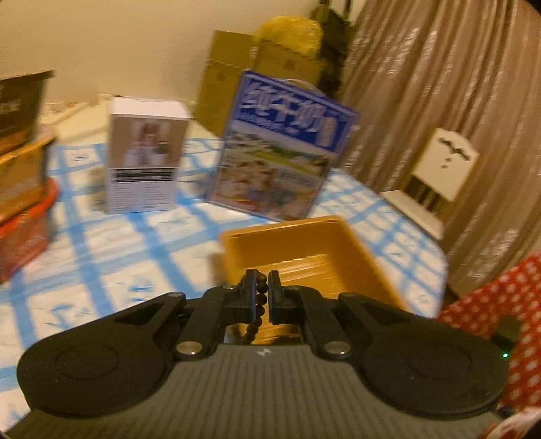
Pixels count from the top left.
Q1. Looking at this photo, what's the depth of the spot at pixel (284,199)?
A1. about 0.522 m

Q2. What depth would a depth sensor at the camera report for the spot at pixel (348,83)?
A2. about 1.687 m

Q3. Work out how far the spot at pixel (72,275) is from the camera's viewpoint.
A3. about 0.266 m

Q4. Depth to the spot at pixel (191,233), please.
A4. about 0.424 m

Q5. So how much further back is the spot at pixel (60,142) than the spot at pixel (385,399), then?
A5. about 0.469 m

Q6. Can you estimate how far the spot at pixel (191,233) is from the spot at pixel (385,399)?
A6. about 0.414 m

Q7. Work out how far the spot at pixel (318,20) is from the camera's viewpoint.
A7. about 1.269 m

